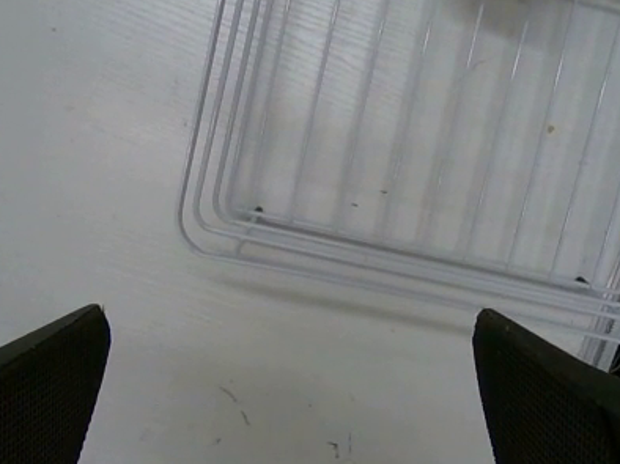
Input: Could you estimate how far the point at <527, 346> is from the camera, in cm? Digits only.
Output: 11.5
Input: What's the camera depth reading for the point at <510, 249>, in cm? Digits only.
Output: 43.3
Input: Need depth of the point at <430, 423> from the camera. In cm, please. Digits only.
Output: 44.5
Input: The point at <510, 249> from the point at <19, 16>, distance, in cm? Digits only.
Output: 36.9
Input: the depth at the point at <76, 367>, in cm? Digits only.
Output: 12.9
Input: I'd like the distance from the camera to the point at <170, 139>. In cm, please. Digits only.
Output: 42.2
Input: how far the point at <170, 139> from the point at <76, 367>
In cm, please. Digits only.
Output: 31.0
